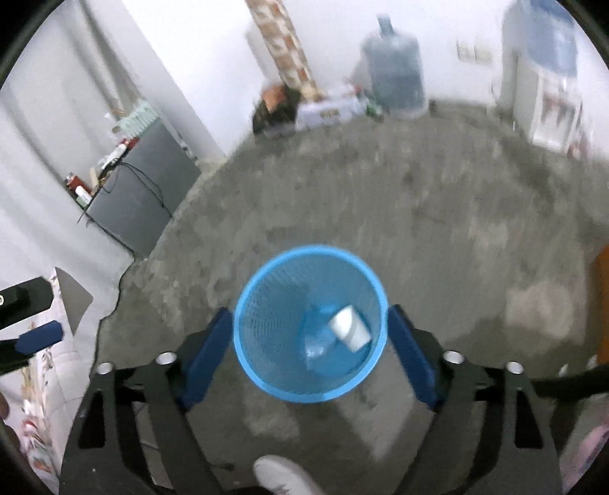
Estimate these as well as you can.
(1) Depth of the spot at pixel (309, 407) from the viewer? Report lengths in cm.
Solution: 44.5 cm
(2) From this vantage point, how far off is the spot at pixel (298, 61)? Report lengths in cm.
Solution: 84.3 cm
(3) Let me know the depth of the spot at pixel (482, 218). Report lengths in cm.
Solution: 56.7 cm
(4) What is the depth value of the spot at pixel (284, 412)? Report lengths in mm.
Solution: 450 mm
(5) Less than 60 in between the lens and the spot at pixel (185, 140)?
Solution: yes
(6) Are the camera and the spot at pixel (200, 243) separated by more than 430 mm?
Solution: yes
